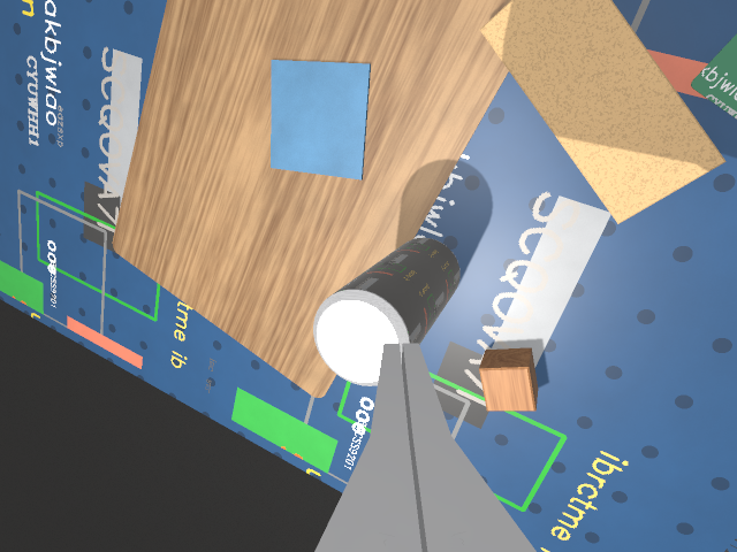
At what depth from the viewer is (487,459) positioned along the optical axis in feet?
1.229

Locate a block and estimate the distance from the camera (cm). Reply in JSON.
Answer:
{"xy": [509, 380], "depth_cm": 31.3}

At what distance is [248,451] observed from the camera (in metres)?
1.814

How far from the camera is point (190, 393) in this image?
0.488 metres

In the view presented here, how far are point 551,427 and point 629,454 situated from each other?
5.4cm

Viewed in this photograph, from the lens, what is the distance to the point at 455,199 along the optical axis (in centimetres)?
32.6

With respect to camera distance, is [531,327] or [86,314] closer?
[531,327]

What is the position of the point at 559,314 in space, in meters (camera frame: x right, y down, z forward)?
(0.134, 0.027, 0.321)

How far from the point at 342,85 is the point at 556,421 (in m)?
0.294

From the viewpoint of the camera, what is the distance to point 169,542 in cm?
219.8

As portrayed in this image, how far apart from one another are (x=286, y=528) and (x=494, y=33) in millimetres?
2013

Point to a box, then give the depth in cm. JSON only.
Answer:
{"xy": [602, 99], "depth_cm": 25.6}

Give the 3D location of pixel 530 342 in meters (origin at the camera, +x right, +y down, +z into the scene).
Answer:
(0.118, 0.048, 0.334)

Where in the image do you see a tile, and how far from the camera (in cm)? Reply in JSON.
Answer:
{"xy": [319, 117], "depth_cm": 34.3}

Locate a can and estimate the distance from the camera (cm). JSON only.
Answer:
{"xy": [385, 308], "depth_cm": 22.0}

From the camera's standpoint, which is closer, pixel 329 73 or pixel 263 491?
pixel 329 73

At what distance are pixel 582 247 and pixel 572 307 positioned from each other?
43 millimetres

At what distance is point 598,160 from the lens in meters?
0.265

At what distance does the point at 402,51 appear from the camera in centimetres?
31.0

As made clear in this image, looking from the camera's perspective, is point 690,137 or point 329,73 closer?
point 690,137

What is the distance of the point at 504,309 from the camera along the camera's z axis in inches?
13.17
